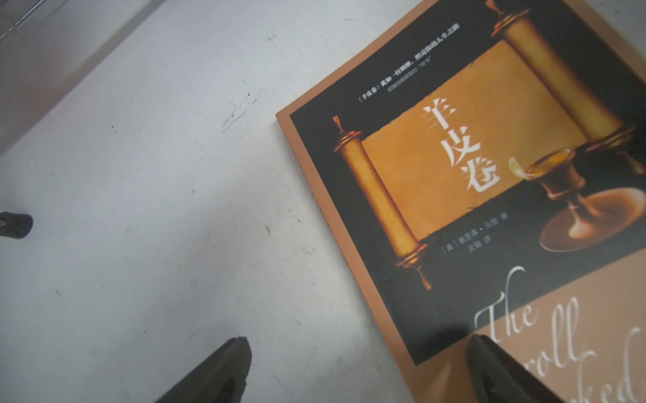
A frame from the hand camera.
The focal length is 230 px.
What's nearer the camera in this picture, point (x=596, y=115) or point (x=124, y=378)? point (x=596, y=115)
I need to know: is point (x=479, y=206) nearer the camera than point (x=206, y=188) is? yes
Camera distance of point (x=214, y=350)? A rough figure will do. 12 centimetres
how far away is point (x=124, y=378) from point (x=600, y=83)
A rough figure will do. 28 centimetres
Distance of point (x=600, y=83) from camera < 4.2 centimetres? no
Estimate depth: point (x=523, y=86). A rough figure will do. 11 centimetres
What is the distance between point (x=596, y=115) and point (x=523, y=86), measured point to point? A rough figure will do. 3 centimetres
